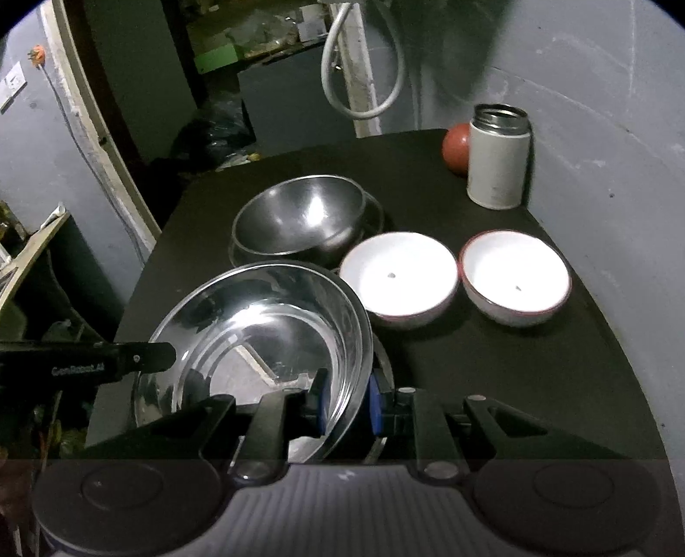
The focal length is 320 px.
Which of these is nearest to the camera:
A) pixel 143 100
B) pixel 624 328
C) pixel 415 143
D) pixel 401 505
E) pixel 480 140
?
pixel 401 505

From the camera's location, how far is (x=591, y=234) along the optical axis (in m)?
0.213

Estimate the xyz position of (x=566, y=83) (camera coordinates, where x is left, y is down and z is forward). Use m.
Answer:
(-0.186, -0.169, 0.185)

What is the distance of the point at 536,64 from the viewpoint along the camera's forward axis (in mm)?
214

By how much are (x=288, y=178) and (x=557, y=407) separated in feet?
1.402

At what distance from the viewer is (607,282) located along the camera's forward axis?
7.91 inches

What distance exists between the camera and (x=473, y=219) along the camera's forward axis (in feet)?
1.034

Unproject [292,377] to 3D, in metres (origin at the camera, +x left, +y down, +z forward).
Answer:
(0.030, 0.059, 0.185)

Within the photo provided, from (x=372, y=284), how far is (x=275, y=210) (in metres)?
0.135

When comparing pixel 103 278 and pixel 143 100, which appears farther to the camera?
pixel 143 100

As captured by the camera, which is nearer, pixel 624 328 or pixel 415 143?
pixel 624 328

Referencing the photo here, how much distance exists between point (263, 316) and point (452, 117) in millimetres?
466

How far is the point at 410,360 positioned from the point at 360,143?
1.294ft

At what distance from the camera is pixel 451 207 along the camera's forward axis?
13.16 inches

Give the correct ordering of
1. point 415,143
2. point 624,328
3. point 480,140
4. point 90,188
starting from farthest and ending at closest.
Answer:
point 90,188 > point 415,143 > point 480,140 > point 624,328

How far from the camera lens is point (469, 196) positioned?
34.1 centimetres

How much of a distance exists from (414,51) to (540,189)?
0.461 meters

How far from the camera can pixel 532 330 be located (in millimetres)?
213

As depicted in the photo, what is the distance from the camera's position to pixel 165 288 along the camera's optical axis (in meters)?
0.330

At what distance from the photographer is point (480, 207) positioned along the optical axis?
32.7 centimetres

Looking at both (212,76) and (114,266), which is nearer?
(114,266)

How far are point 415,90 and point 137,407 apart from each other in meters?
0.759

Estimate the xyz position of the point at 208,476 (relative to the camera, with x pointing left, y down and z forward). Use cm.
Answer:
(2.5, 3.6, 4.8)
